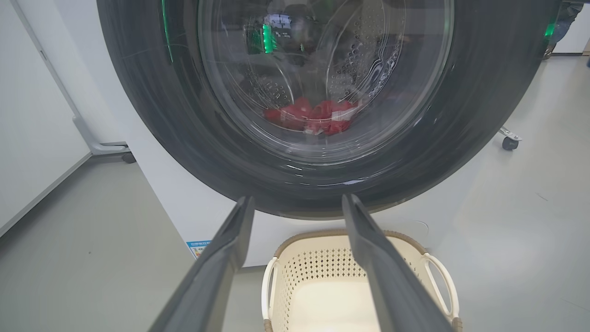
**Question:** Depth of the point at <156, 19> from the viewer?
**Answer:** From the viewpoint of this photo, the point at <156, 19> is 22.4 centimeters away.

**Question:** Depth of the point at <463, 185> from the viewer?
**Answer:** From the viewpoint of this photo, the point at <463, 185> is 41.1 centimeters away.

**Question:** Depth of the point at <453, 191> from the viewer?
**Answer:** From the viewpoint of this photo, the point at <453, 191> is 41.9 centimeters away.

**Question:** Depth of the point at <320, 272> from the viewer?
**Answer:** From the viewpoint of this photo, the point at <320, 272> is 49.1 centimeters away.

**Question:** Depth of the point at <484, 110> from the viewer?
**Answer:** From the viewpoint of this photo, the point at <484, 110> is 26.6 centimeters away.

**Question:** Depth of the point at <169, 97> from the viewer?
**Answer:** From the viewpoint of this photo, the point at <169, 97> is 26.9 centimeters away.

